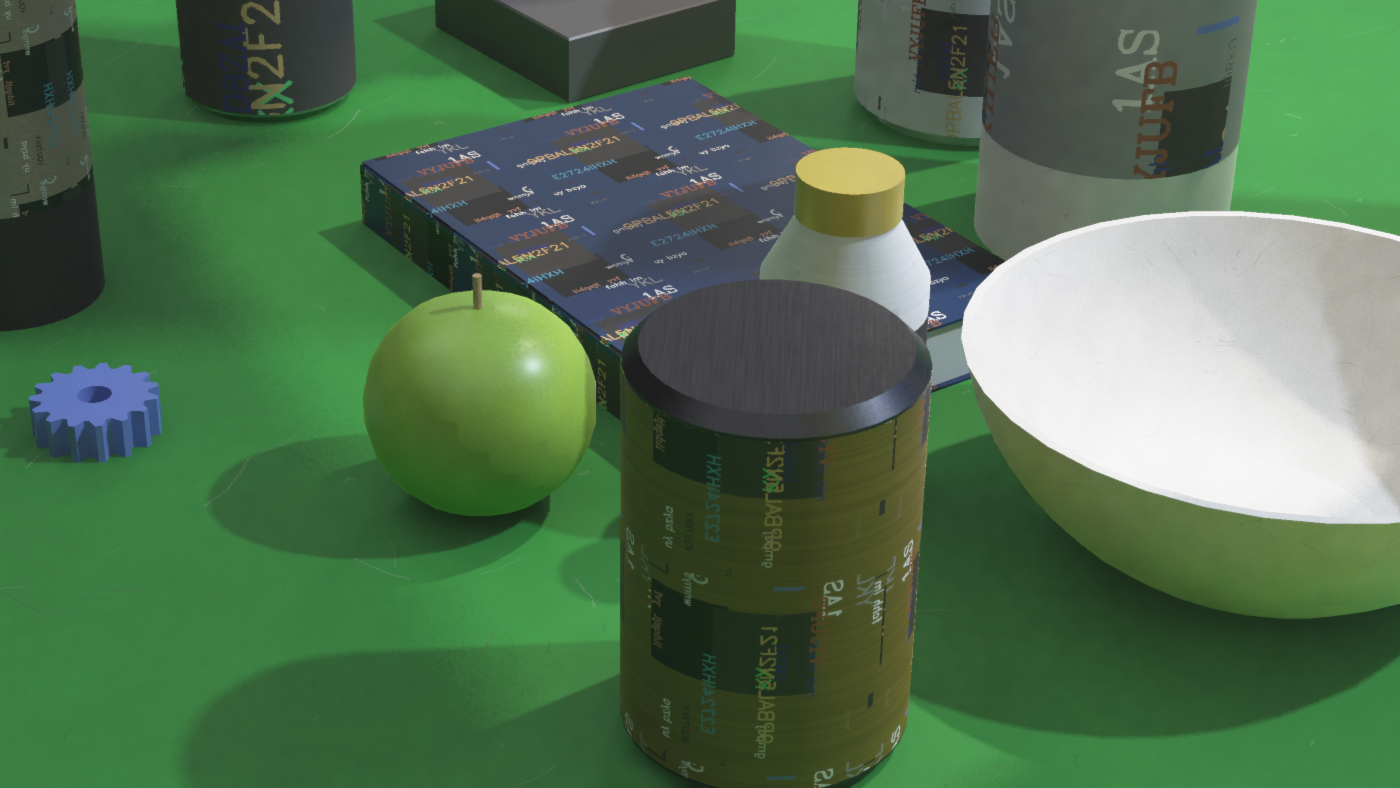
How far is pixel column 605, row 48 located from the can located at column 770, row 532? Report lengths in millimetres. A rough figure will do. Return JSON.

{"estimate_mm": 442}

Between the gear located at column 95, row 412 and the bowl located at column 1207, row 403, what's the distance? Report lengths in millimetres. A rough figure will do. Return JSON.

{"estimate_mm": 333}

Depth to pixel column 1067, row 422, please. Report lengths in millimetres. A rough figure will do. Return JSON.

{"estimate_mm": 779}

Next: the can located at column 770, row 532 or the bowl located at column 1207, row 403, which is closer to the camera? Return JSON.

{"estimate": "can"}

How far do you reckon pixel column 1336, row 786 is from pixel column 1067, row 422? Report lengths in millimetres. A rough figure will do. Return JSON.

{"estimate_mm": 157}

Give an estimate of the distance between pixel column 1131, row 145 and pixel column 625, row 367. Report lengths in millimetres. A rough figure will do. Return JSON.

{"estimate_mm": 301}

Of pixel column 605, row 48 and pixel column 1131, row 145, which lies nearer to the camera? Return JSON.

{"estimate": "pixel column 1131, row 145"}

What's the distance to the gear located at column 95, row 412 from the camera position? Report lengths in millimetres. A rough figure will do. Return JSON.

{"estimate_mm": 784}

